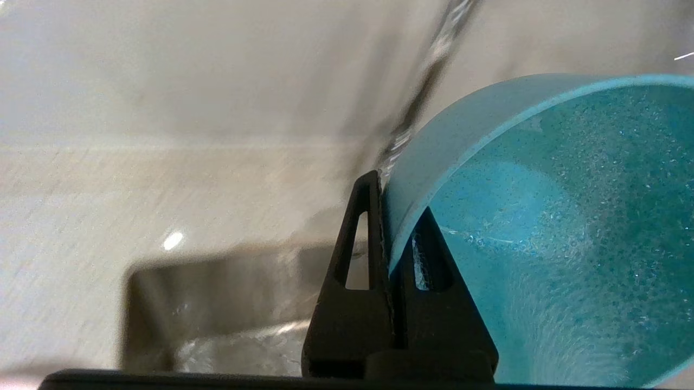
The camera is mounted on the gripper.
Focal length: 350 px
Q: Distance from camera to pixel x=507, y=307 minus distance to pixel x=650, y=155: what is it? Report lengths in centimetres.
A: Estimated 2.9 cm.
Q: In this picture, how far from the camera is pixel x=623, y=308? Report lengths in centimetres.
A: 14.4 cm.
Q: please estimate depth for pixel x=589, y=333
Report lengths in centimetres.
A: 14.6 cm.
Q: Could you tell me how far apart pixel x=589, y=333 and pixel x=494, y=201 really are? Report lengths in centimetres.
A: 6.6 cm or so.
Q: what's the real distance pixel x=507, y=307 to pixel x=501, y=149
Report lengths in centimetres.
A: 7.2 cm
Q: Estimate how far from the lens pixel x=593, y=275 is. Report lengths in centimetres.
A: Around 15.4 cm.
